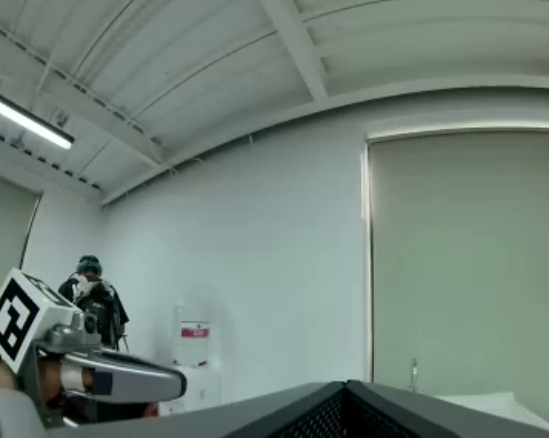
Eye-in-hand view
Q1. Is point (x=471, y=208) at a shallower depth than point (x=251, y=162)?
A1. Yes.

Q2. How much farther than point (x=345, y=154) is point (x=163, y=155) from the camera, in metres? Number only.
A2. 1.09

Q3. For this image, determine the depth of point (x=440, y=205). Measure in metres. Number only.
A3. 1.18

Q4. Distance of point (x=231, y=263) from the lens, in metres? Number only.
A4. 1.67

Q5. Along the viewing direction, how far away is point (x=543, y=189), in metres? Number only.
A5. 0.83

